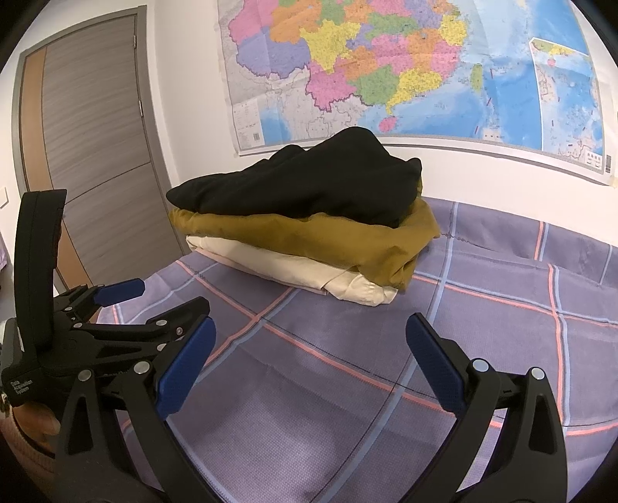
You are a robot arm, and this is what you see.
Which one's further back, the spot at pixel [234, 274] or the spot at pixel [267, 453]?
spot at pixel [234, 274]

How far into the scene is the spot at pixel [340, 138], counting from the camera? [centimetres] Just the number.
32.4

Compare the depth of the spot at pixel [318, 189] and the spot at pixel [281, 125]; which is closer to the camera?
spot at pixel [318, 189]

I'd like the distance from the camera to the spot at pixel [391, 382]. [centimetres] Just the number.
16.9

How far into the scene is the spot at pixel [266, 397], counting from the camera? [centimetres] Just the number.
17.7

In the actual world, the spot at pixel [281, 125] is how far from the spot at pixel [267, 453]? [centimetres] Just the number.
61.7

